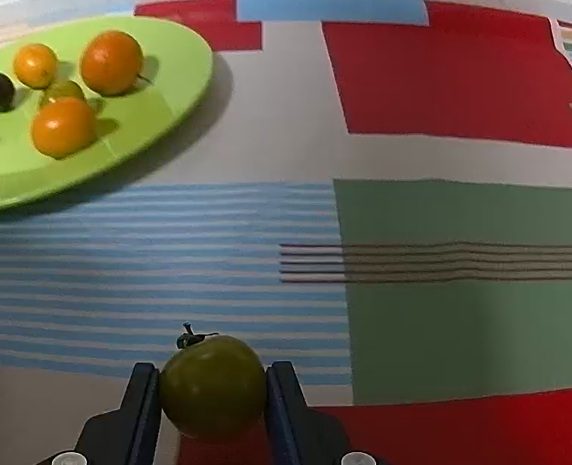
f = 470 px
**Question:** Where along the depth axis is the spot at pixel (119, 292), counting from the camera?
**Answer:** Somewhere near 0.170 meters.

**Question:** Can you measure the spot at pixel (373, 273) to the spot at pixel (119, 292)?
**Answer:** My estimate is 0.099 meters.

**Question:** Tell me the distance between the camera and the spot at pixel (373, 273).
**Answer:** Roughly 0.179 meters.

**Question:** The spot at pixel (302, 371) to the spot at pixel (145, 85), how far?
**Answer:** I'd say 0.199 meters.

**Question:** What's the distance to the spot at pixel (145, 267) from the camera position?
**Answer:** I'd estimate 0.179 meters.

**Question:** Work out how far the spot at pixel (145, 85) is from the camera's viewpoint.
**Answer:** The spot at pixel (145, 85) sits about 0.264 meters away.

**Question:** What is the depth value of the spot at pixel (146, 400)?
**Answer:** About 0.096 meters from the camera.

